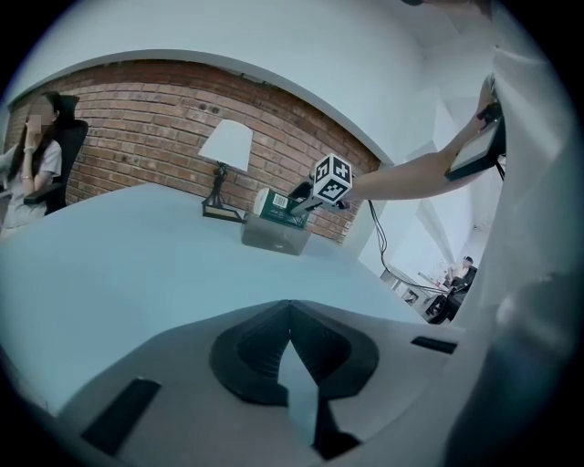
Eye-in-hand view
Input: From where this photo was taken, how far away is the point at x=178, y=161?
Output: 21 in
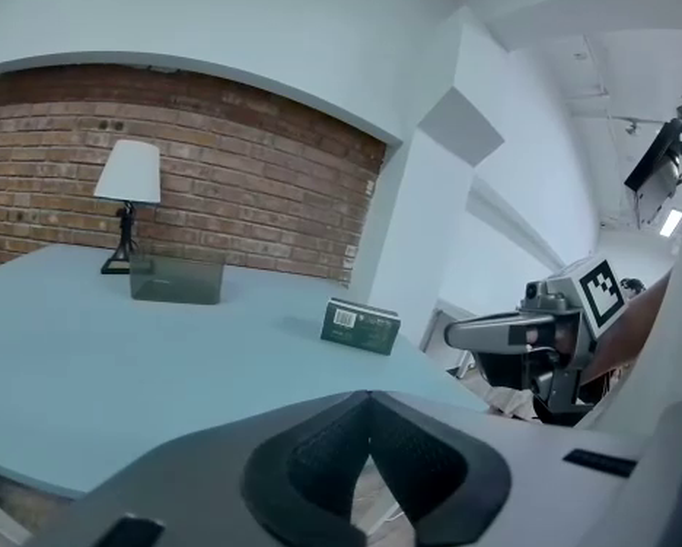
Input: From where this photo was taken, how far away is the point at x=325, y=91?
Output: 26 in
